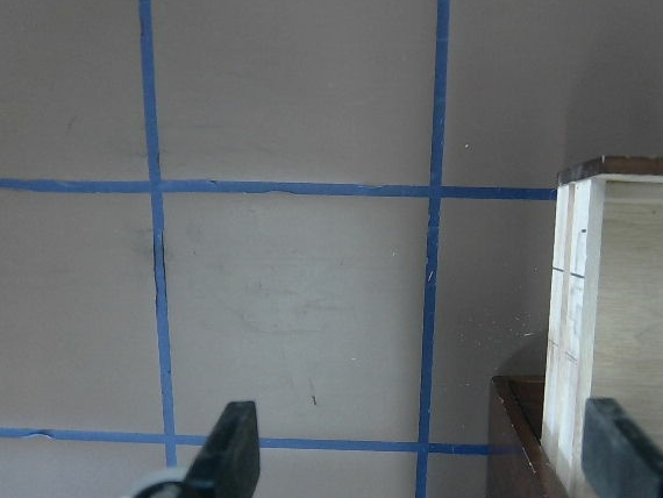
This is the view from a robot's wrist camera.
(1) Advance the TCP 200 mm along its approach direction: would it remain short of the drawer at (582, 346)?
Solution: nope
(2) lateral delta fingertips to the drawer at (582, 346)
Solution: About 100 mm to the right, I think.
